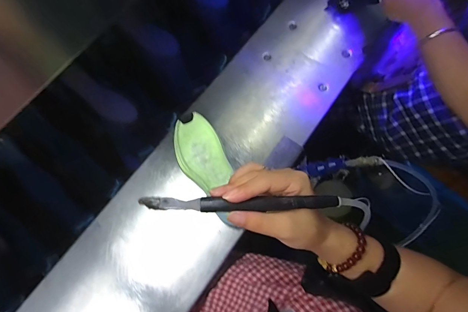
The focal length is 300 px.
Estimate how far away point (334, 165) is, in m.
0.45
